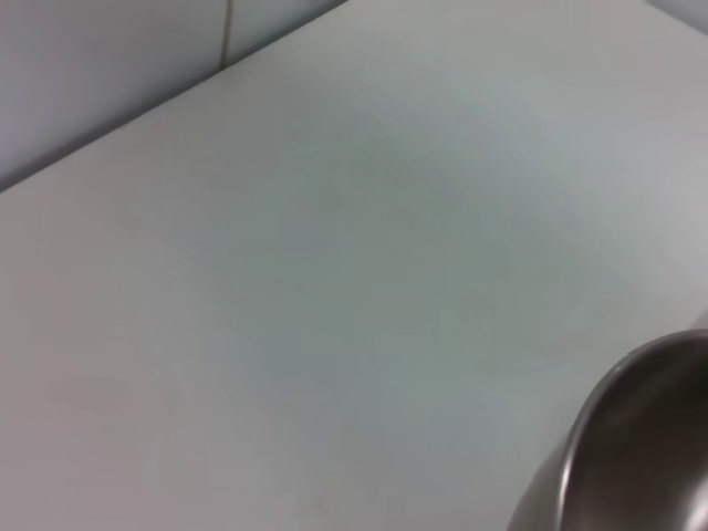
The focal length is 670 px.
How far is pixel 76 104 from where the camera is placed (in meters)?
0.368

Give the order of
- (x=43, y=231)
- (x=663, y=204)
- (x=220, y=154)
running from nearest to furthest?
(x=43, y=231)
(x=220, y=154)
(x=663, y=204)

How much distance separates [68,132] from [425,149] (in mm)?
216

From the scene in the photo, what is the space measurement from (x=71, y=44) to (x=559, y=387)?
29.9 centimetres

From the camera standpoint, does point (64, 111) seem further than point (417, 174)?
No

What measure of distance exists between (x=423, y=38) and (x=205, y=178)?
23.4 centimetres

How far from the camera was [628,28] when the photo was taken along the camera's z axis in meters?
0.605

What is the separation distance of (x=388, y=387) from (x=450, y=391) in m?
0.031

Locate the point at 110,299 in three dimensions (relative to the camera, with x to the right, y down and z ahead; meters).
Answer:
(-0.113, 0.015, 0.324)

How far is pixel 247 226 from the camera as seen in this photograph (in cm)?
37.0

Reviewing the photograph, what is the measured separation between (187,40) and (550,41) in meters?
0.307

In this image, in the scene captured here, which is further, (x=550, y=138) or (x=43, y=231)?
(x=550, y=138)

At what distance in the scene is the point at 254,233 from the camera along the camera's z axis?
1.208ft

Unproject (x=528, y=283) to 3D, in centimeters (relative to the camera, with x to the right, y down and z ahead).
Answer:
(10.3, 0.9, 38.5)

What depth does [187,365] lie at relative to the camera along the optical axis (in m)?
0.312

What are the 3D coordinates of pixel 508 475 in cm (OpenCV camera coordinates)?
(7.3, 9.4, 30.7)

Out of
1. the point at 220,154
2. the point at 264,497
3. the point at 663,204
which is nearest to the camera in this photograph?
the point at 264,497

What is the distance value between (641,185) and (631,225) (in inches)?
1.78

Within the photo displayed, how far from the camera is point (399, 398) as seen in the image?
1.052 feet

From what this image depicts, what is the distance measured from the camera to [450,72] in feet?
1.654

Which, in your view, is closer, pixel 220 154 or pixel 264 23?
pixel 220 154

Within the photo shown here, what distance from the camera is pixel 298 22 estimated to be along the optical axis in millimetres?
506

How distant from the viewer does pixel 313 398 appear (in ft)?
1.026
